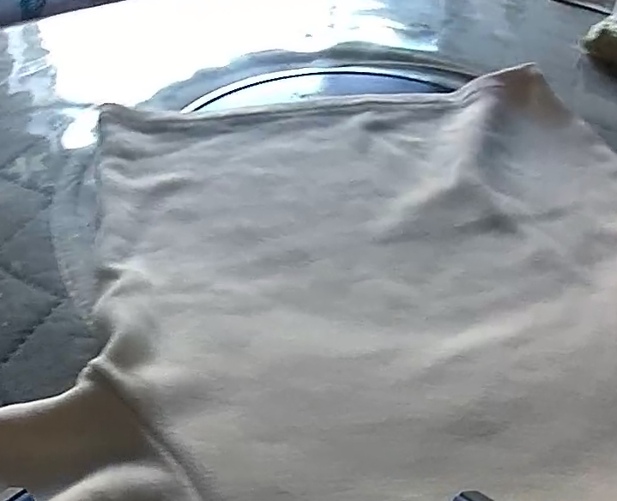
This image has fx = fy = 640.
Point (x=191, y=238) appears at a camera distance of 10.9in.
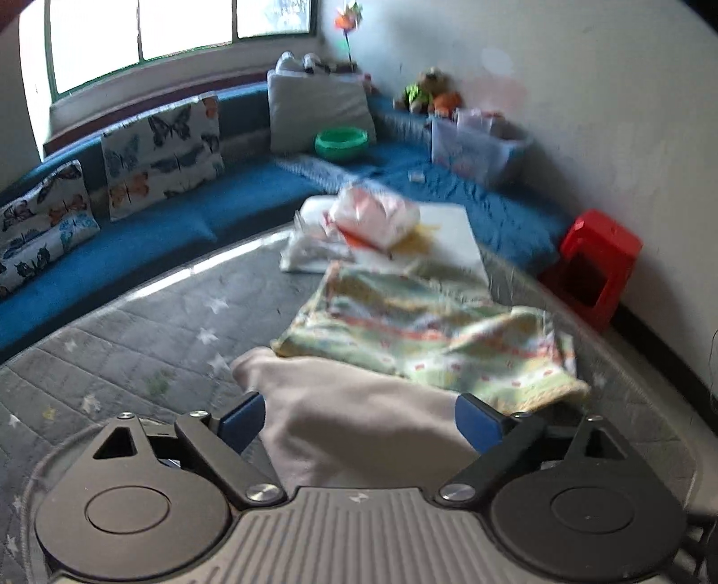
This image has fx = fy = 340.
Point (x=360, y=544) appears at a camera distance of 1.9in.
